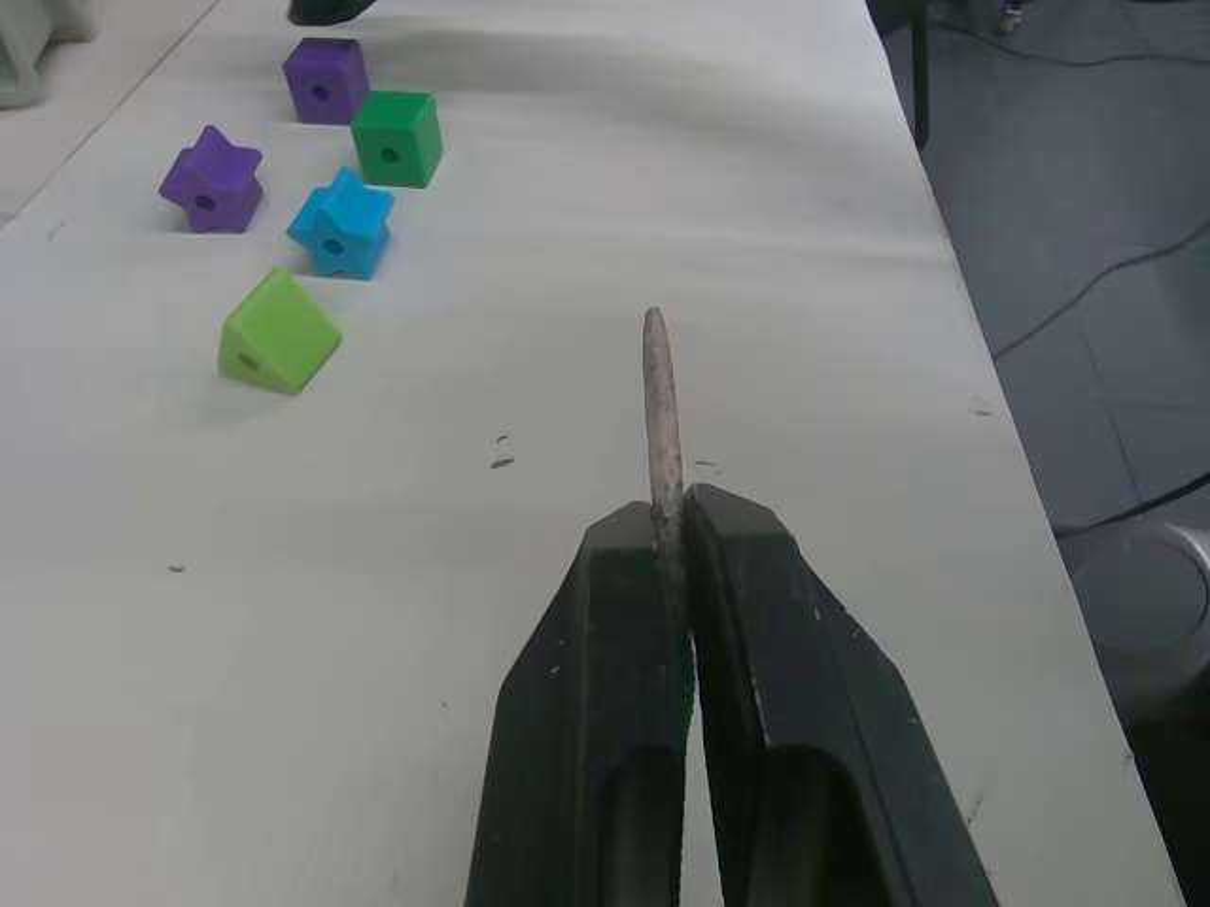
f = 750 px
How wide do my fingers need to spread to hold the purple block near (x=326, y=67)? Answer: Around 3.6 centimeters
